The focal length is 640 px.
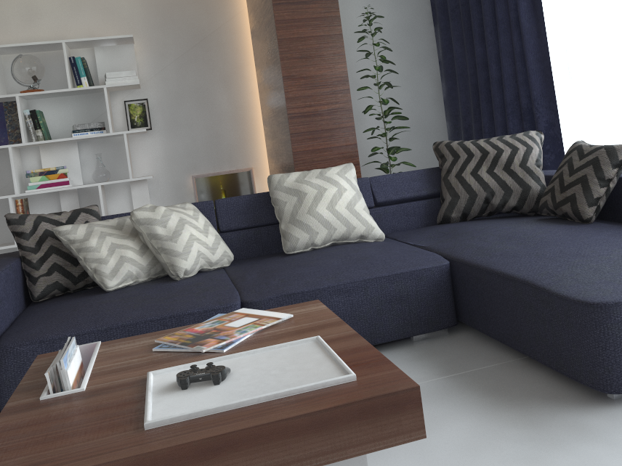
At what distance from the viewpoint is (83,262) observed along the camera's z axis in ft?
8.97

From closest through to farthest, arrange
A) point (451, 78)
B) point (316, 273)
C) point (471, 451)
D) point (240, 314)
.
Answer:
point (471, 451)
point (240, 314)
point (316, 273)
point (451, 78)

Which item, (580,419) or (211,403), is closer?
(211,403)

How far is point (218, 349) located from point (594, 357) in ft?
3.35

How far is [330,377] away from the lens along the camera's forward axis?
1.33 metres

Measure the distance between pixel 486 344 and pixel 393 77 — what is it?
11.5 feet

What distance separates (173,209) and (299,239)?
593mm

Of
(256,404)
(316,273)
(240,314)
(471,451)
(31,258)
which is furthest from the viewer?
(31,258)

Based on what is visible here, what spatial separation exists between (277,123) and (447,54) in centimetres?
173

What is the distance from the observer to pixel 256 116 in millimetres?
5318

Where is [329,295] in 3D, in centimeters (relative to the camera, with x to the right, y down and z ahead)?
(7, 23, 241)

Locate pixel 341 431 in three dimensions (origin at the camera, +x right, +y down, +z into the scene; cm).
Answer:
(6, 36, 121)

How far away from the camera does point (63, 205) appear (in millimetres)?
5022

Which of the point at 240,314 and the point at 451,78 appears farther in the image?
the point at 451,78

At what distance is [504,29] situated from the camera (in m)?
4.37

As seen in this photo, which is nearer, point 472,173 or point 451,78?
point 472,173

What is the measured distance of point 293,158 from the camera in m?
4.24

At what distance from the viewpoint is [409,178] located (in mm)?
3468

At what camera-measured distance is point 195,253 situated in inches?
112

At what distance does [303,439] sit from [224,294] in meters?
1.32

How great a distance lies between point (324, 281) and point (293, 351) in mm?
939

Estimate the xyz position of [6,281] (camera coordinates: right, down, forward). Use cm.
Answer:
(-116, 18, 253)

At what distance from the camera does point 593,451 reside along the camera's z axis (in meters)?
1.58
